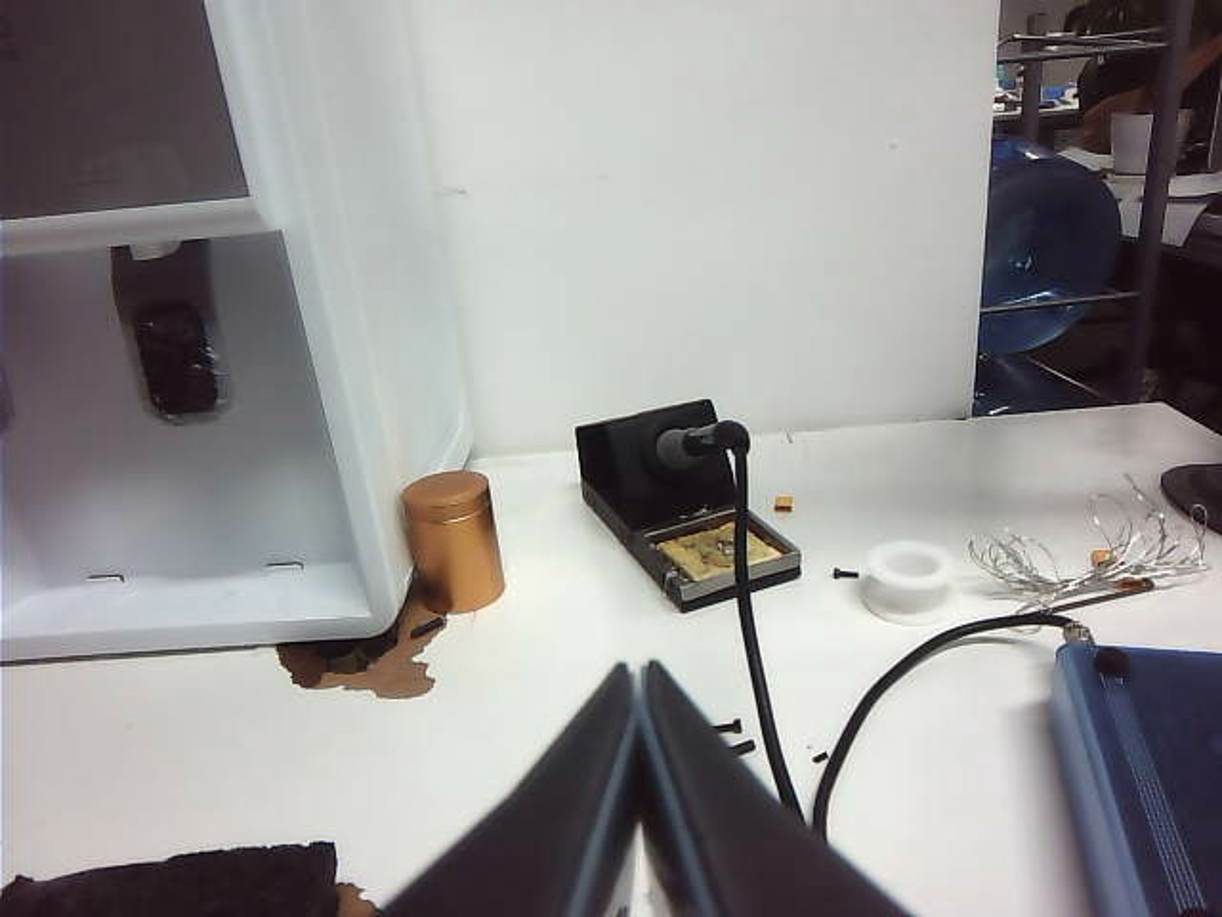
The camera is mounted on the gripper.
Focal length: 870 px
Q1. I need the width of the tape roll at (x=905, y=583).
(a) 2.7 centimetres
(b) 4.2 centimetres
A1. b

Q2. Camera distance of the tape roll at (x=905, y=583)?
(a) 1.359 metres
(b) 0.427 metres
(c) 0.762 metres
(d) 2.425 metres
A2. b

